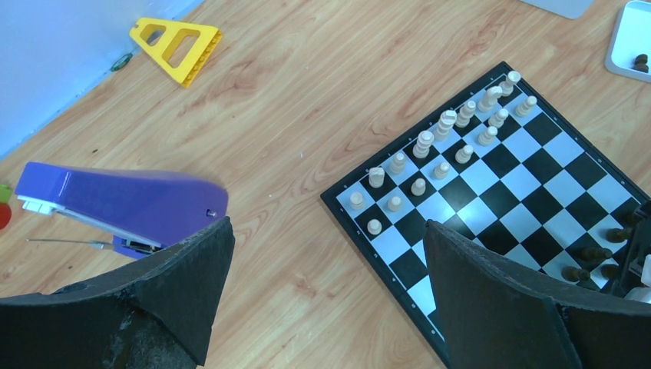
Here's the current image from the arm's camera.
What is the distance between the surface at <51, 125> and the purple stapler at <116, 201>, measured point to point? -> 32.8 cm
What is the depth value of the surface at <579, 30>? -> 42.2 cm
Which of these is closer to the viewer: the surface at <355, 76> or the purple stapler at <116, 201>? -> The purple stapler at <116, 201>
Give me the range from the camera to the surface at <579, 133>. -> 37.5 cm
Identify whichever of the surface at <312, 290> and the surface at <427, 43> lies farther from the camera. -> The surface at <427, 43>
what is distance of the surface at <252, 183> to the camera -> 41.9 cm
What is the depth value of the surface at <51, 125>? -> 47.3 cm
